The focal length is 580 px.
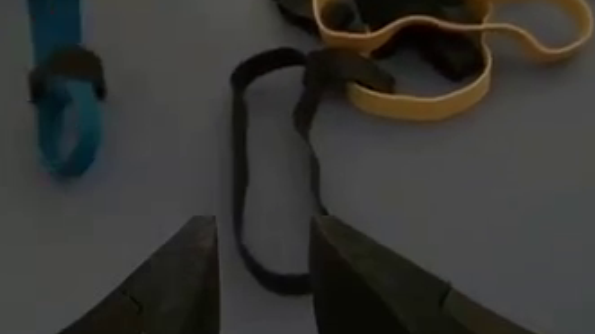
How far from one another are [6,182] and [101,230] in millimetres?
74

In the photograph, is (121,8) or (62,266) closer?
(62,266)

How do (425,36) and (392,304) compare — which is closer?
(392,304)

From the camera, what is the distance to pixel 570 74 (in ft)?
1.081

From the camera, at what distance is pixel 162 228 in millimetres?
277

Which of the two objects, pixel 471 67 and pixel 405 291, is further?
pixel 471 67

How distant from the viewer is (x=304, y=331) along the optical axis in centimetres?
23.7

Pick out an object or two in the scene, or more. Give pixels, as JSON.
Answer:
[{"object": "teal-blue rubber band", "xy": [62, 47]}]

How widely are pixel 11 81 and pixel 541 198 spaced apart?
0.322 m

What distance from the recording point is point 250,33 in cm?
38.4

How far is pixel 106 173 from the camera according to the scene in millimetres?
306

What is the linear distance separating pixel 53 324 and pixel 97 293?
2.3cm

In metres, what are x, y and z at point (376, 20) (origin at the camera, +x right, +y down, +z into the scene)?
(0.044, -0.084, 0.341)

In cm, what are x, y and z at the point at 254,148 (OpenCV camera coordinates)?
(-2.4, -1.0, 31.0)

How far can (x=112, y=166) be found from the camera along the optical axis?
0.309m

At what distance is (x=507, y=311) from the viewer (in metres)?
0.239

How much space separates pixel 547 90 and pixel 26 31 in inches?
13.82

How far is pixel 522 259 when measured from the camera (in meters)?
0.254
